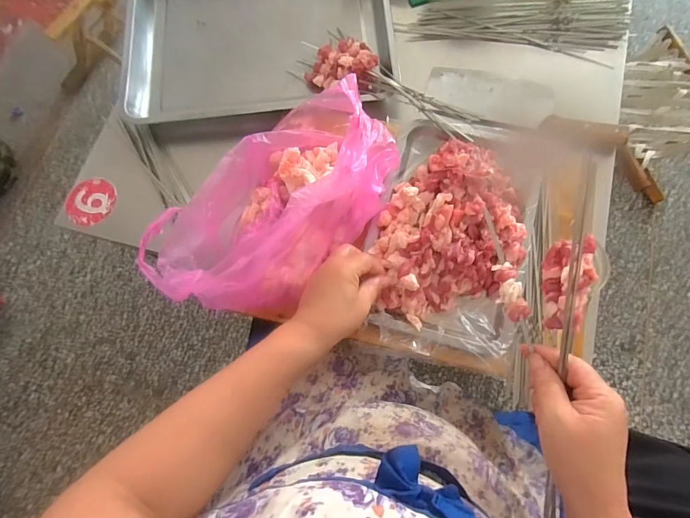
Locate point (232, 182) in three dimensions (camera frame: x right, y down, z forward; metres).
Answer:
(-0.143, -0.100, 0.527)

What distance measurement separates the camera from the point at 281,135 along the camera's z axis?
1.787 feet

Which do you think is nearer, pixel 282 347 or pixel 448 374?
pixel 282 347

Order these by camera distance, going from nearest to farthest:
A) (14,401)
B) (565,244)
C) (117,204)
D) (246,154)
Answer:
(565,244) → (246,154) → (117,204) → (14,401)

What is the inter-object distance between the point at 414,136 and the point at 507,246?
0.214 m

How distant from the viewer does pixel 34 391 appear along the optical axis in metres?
1.029

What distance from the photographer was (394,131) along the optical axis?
58.0cm

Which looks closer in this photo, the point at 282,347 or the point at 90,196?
the point at 282,347

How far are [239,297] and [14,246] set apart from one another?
1005 mm

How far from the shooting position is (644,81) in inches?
31.57

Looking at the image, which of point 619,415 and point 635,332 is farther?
point 635,332

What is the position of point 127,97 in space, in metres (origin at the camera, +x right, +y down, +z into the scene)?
(-0.337, -0.254, 0.645)

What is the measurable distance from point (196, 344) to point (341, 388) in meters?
0.649

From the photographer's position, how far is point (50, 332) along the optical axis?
1.060 meters

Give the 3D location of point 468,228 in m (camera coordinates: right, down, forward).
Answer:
(0.160, -0.039, 0.499)

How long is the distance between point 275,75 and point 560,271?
1.964 feet

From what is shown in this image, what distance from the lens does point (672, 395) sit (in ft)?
2.879

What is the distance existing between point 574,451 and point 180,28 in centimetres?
82.7

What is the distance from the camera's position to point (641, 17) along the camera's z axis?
115.0 centimetres

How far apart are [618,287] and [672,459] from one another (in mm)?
580

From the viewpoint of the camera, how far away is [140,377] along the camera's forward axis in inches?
40.01

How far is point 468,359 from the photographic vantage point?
48.0cm

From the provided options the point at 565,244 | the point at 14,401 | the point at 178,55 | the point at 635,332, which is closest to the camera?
the point at 565,244
